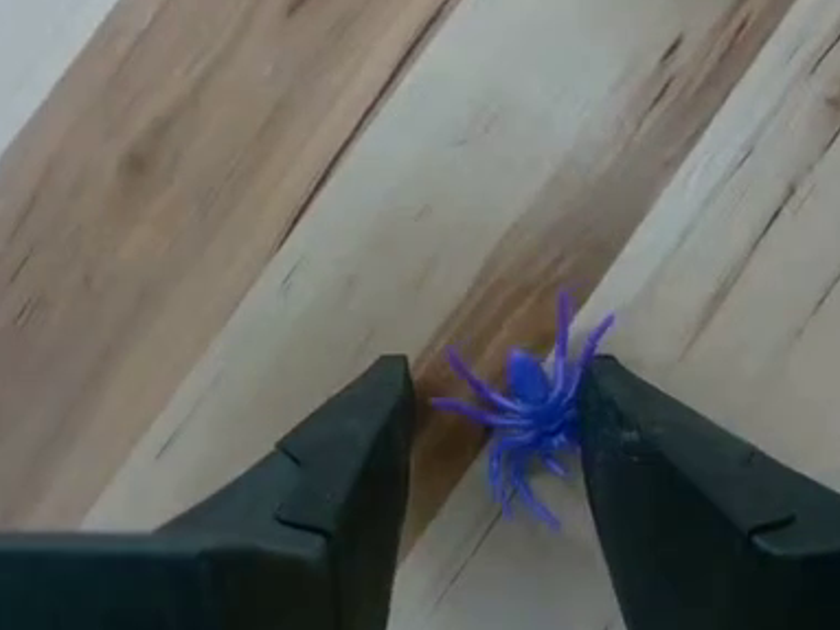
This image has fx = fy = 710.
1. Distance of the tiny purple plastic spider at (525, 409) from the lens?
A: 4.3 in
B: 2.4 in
A
